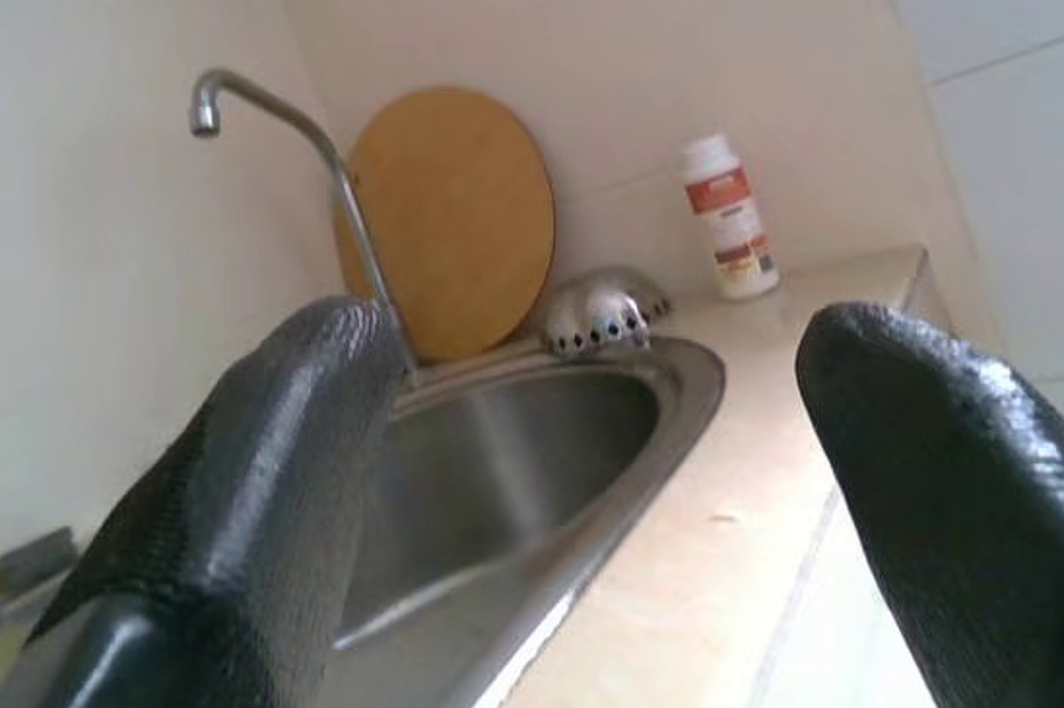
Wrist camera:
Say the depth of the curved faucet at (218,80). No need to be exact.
about 26 in
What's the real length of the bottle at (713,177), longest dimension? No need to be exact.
about 5 in
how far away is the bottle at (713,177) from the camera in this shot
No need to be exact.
about 25 in
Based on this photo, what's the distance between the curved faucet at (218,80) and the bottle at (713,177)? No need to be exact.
about 16 in
